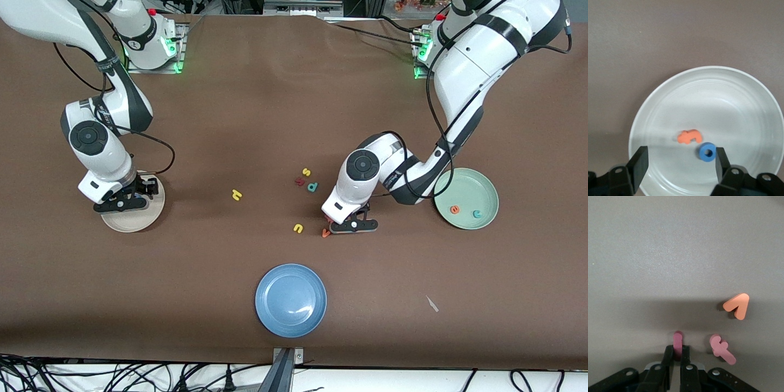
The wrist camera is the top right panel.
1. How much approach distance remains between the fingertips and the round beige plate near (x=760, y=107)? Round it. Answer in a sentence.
Along the tool axis, the round beige plate near (x=760, y=107) sits beyond the tool tip by 6 centimeters.
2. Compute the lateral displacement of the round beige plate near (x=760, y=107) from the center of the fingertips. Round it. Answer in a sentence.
Lining my fingers up with the round beige plate near (x=760, y=107) takes a sideways move of 10 centimeters right.
